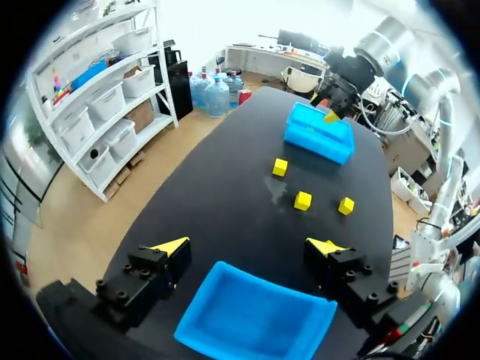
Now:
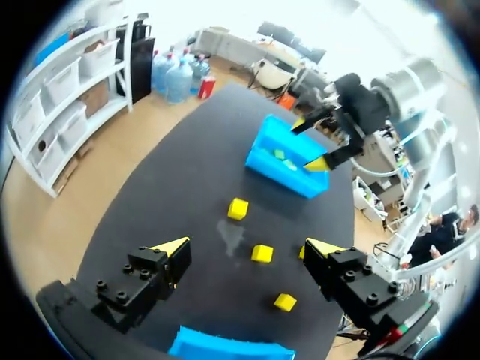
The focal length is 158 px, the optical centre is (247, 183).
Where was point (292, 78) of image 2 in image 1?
[319, 79]
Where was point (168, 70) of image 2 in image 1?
[205, 88]
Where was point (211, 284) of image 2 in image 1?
[257, 226]
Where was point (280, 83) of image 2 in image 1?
[310, 86]
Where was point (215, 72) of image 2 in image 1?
[249, 85]
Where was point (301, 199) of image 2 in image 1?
[335, 165]
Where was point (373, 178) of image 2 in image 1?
[414, 167]
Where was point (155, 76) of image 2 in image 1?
[194, 95]
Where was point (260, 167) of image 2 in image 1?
[295, 139]
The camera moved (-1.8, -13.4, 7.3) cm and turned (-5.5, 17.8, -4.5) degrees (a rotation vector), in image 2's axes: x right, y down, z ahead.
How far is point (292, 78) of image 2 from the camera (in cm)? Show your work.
Same point in image 1: (319, 79)
Lens distortion: too large to triangulate
Estimated depth ≈ 150.4 cm
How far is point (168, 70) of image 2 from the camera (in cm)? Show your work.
Same point in image 1: (205, 88)
Lens distortion: too large to triangulate
Estimated depth ≈ 106.3 cm
